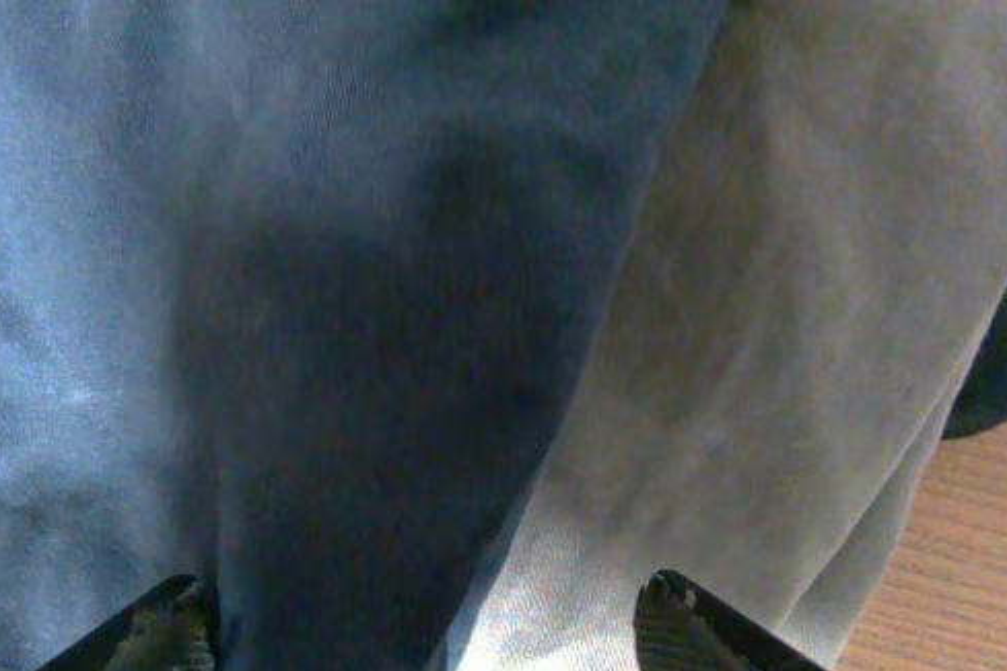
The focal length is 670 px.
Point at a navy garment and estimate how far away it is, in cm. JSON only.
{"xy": [198, 243], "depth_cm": 10.0}
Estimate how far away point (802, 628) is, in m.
0.118
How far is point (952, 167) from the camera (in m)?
0.100
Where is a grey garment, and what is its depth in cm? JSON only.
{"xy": [865, 157], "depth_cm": 10.0}
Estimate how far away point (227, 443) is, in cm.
10.2
